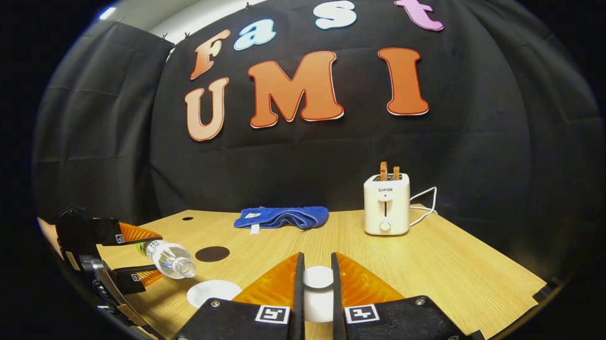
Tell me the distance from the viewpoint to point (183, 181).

85.7 centimetres

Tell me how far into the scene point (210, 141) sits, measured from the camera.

78.9 centimetres

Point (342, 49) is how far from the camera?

57.8 centimetres

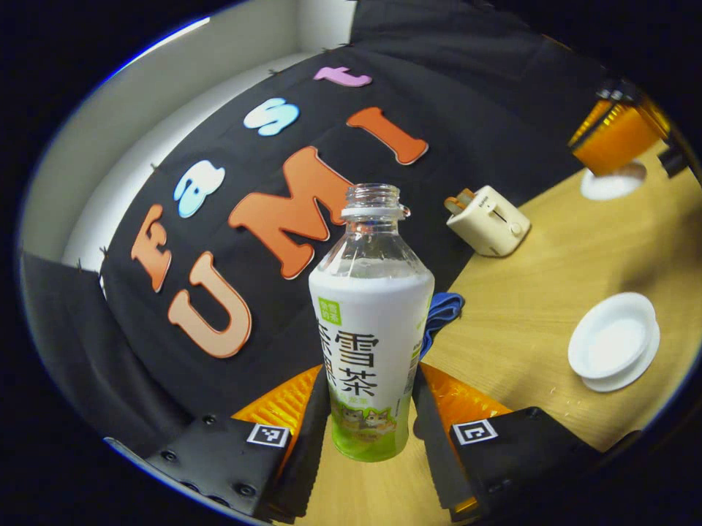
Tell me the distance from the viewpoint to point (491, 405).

7.4 centimetres

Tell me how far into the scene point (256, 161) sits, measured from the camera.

53.5 centimetres

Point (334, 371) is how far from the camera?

10.2 centimetres

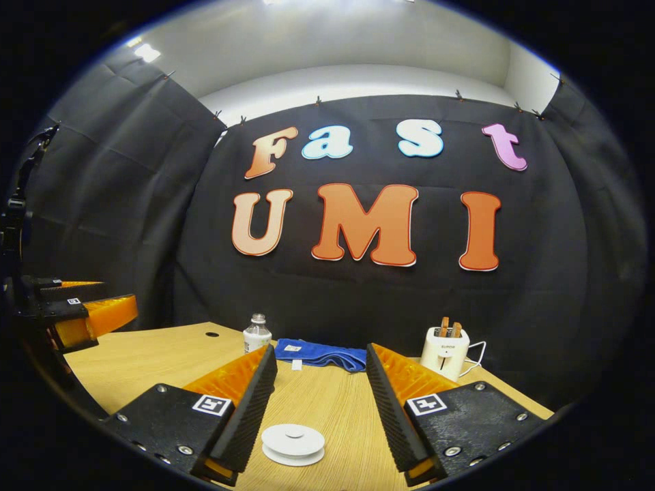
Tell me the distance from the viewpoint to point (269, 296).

78.7 centimetres

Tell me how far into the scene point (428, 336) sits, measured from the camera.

49.5 centimetres

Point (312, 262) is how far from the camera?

76.5 centimetres

